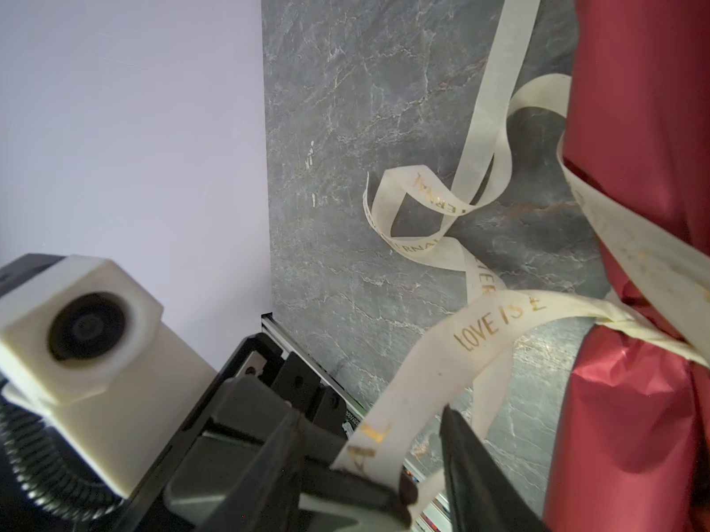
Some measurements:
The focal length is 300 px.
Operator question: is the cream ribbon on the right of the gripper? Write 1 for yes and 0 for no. 1
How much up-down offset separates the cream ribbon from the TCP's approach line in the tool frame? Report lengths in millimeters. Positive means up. 44
